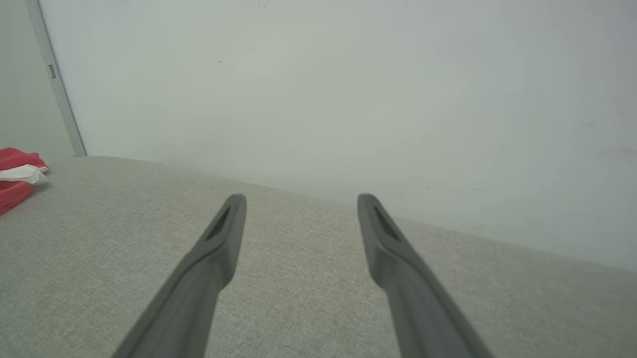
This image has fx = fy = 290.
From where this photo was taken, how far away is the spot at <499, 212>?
I'd say 46.3 centimeters.
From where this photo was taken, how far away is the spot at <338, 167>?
I'd say 53.9 centimeters.
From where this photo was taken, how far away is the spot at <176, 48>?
I'd say 58.0 centimeters.
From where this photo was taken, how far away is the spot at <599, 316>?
I'd say 20.2 centimeters.
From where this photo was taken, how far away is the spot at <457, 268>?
I'd say 24.6 centimeters.
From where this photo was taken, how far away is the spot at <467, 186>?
I'd say 46.6 centimeters.
